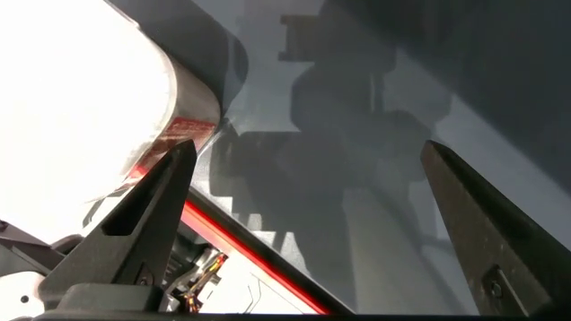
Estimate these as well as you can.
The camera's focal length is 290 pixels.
Q: camera to the white tub at pixel (x=79, y=116) distance pls
Answer in a sentence.
A: From the viewpoint of this photo, the white tub at pixel (x=79, y=116) is 0.087 meters away.
Q: what depth is the spot at (x=383, y=76) at
Answer in a sentence.
A: Along the camera's viewing axis, the spot at (x=383, y=76) is 0.163 meters out.
Q: Tell me by how much the spot at (x=174, y=107) is farther from the camera than the spot at (x=73, y=299). Answer in a sentence.
A: From the camera, the spot at (x=174, y=107) is more distant than the spot at (x=73, y=299) by 0.030 meters.
Q: The spot at (x=174, y=107) and the white tub at pixel (x=79, y=116): distance? Answer in a sentence.
A: Going straight from the spot at (x=174, y=107) to the white tub at pixel (x=79, y=116) covers 0.028 meters.
Q: How far off is the spot at (x=343, y=202) from whoever took this picture? Answer in a sentence.
A: Seen from the camera, the spot at (x=343, y=202) lies at a depth of 0.166 meters.
Q: Work out how far the spot at (x=508, y=28) is from the camera's viewpoint. Answer in a sentence.
A: In this image, the depth of the spot at (x=508, y=28) is roughly 0.163 meters.
Q: Range to the spot at (x=514, y=283)? Answer in a sentence.
A: The distance between the lens and the spot at (x=514, y=283) is 0.069 meters.
Q: From this vantage point, how far off is the spot at (x=384, y=143)? Answer in a sentence.
A: Along the camera's viewing axis, the spot at (x=384, y=143) is 0.165 meters out.
